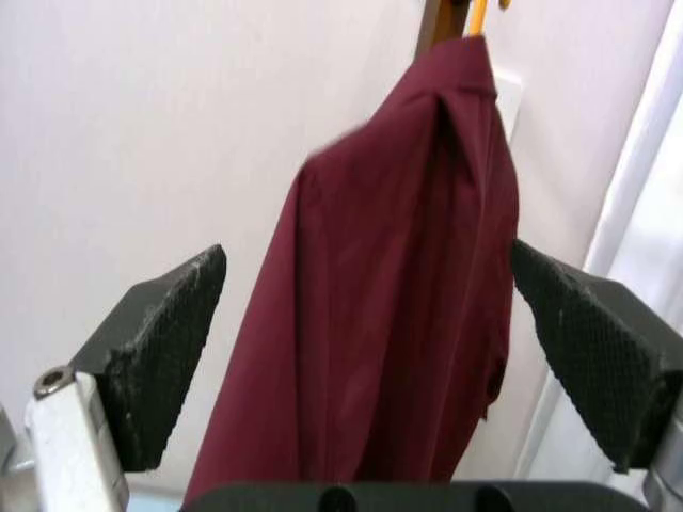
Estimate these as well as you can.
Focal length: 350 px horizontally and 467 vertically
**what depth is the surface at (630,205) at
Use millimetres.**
496

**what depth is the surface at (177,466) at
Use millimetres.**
617

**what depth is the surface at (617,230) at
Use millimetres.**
508

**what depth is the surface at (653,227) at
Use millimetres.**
479

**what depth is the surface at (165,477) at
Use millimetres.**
622

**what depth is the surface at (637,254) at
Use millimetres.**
490

